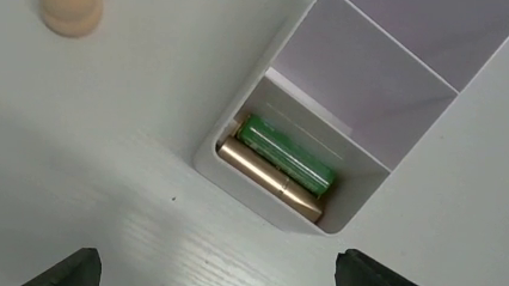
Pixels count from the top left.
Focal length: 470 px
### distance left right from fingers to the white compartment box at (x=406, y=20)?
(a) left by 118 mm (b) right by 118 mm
(b)

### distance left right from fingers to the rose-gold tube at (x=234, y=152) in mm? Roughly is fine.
Right by 10 mm

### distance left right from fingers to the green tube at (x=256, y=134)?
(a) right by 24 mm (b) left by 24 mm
(a)

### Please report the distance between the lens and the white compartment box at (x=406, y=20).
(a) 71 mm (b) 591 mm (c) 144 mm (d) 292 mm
(d)

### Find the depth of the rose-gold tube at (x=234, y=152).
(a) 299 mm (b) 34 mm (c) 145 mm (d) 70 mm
(a)

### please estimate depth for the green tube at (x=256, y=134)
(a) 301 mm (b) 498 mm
(a)

